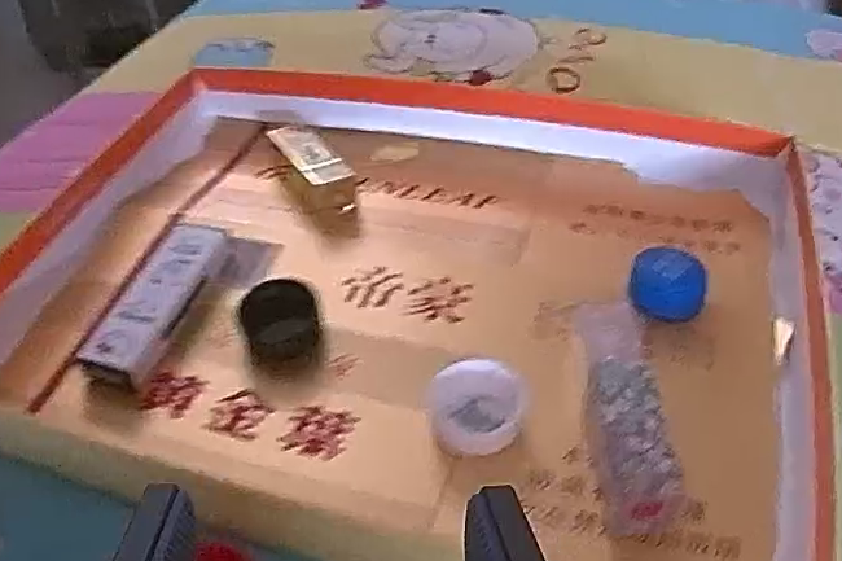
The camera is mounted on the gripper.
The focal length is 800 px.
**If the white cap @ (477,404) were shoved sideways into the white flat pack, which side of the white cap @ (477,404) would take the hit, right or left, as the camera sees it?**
Left

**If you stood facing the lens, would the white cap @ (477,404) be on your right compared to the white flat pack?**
No

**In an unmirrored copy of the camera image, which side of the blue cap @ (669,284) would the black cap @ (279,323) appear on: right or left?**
Left

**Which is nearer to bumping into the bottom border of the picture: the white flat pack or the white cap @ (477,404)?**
The white cap

